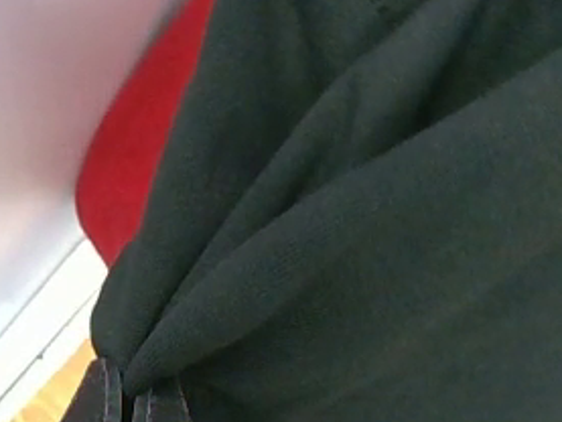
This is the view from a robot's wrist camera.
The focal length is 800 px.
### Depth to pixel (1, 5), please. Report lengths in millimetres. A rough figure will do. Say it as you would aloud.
two hundred forty-two millimetres

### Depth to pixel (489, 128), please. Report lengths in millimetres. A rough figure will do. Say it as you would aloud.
one hundred eighty-two millimetres

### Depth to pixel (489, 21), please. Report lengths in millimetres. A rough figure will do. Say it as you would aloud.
one hundred ninety-one millimetres

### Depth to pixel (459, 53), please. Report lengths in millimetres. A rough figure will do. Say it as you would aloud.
one hundred ninety-three millimetres

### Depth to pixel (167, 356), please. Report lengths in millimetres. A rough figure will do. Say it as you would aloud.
one hundred thirty-three millimetres

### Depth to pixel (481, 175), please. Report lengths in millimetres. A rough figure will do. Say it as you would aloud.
one hundred eighty-five millimetres

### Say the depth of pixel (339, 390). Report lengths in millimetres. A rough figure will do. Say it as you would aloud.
two hundred four millimetres

